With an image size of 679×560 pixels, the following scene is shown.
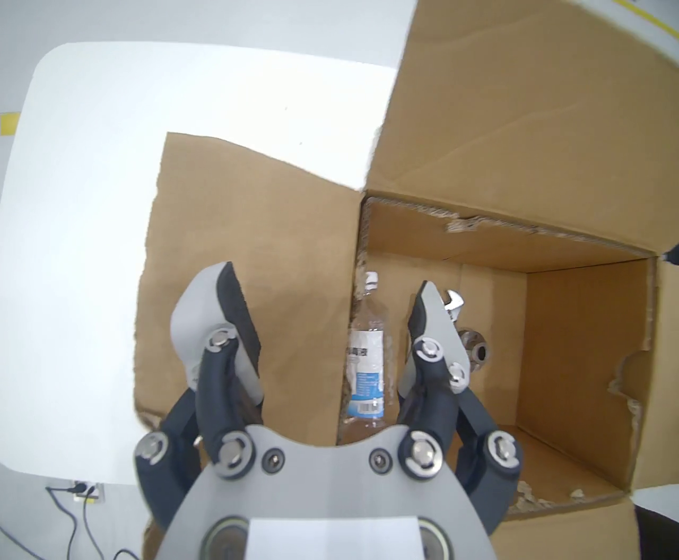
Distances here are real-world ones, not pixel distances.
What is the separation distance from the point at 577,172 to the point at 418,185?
11.2 cm

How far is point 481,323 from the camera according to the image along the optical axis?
35.6cm

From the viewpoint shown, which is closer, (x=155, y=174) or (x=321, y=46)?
(x=155, y=174)

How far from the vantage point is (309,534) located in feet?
0.152

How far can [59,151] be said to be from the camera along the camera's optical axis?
11.88 inches

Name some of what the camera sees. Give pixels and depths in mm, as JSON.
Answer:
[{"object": "white label", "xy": [332, 539], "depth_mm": 46}]

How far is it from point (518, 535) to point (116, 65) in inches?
26.67

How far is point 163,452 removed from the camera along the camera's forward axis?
7.0 cm

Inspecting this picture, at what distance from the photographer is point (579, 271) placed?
29.4 centimetres

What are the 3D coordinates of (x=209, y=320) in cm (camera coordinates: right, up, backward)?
(-4.3, -1.4, -8.9)

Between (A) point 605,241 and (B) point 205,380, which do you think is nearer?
(B) point 205,380

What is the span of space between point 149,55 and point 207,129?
14.4cm

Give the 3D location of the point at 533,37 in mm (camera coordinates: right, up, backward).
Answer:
(100, 121, -110)

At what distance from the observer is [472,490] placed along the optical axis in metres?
0.062

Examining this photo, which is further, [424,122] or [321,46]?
[321,46]

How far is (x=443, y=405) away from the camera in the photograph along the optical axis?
2.83 inches

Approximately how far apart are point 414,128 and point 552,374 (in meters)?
0.359

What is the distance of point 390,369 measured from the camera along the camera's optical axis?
1.083 feet
